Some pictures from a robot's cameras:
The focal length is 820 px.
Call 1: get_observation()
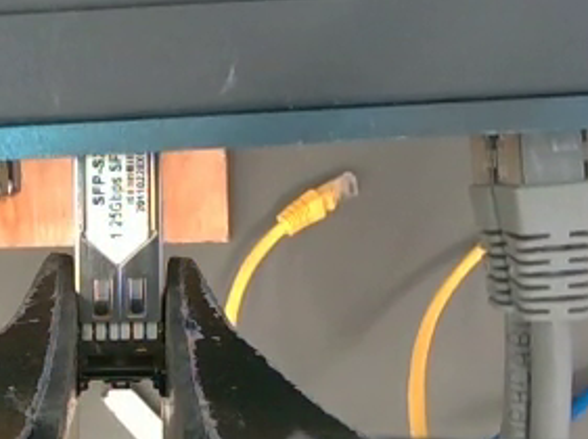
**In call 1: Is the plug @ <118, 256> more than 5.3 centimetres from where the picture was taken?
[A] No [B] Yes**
B

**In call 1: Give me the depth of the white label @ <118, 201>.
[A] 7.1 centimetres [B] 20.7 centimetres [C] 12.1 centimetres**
C

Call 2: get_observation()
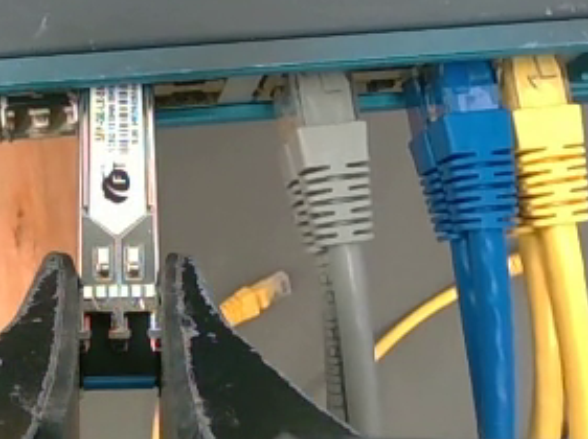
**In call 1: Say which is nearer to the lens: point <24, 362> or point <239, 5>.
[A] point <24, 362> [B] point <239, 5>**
A

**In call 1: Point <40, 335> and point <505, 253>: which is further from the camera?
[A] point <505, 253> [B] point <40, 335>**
A

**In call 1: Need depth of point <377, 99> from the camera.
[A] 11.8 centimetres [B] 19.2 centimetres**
A

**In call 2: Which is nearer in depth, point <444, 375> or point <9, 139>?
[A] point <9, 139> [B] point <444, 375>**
A

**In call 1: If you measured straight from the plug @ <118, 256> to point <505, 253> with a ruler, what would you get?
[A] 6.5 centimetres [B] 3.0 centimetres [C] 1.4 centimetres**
A

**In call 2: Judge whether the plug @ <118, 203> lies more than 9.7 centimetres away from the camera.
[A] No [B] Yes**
B

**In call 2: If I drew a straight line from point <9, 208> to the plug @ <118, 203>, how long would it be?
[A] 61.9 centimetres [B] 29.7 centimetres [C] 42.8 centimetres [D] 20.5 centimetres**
B

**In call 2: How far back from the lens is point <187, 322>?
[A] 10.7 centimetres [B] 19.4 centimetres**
A

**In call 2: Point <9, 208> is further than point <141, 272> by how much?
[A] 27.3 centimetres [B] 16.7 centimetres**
A

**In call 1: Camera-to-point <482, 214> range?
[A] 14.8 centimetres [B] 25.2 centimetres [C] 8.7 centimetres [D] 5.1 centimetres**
A

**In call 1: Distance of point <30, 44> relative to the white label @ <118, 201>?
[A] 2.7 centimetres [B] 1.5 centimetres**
A

